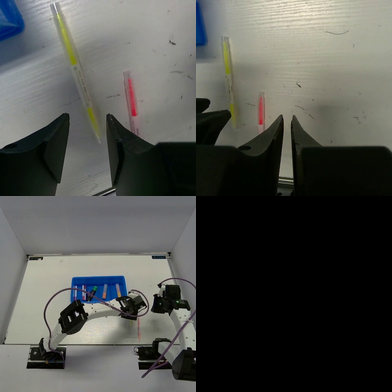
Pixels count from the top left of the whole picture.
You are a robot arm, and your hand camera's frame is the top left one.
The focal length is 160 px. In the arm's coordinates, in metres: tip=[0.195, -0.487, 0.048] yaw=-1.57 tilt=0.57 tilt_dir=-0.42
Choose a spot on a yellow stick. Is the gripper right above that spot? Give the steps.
Yellow stick: pixel (77, 69)
Where the gripper would land: (80, 104)
Error right in the image ≈ -0.002 m
Error up in the image ≈ 0.039 m
Image right, in the arm's axes = (cos(yaw), sin(yaw)) = (cos(-1.57), sin(-1.57)) = (0.001, -1.000)
Image up, in the arm's axes = (-sin(yaw), cos(yaw)) = (1.000, 0.001)
Move = error right × image right + error up × image up = -0.002 × (0.001, -1.000) + 0.039 × (1.000, 0.001) = (0.039, 0.002) m
Goal = tip + move = (0.195, -0.487) + (0.039, 0.002) = (0.234, -0.485) m
Length of the move = √(0.039² + 0.002²) = 0.039 m
Lined up (within 0.02 m)? 0.039 ≥ 0.02, so no
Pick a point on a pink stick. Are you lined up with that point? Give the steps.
Pink stick: pixel (132, 100)
Where the gripper would land: (80, 104)
Error right in the image ≈ 0.060 m
Error up in the image ≈ 0.001 m
Image right, in the arm's axes = (cos(yaw), sin(yaw)) = (cos(-1.57), sin(-1.57)) = (0.001, -1.000)
Image up, in the arm's axes = (-sin(yaw), cos(yaw)) = (1.000, 0.001)
Move = error right × image right + error up × image up = 0.060 × (0.001, -1.000) + 0.001 × (1.000, 0.001) = (0.001, -0.060) m
Goal = tip + move = (0.195, -0.487) + (0.001, -0.060) = (0.196, -0.547) m
Length of the move = √(0.001² + (-0.060)²) = 0.060 m
Lined up (within 0.02 m)? 0.060 ≥ 0.02, so no
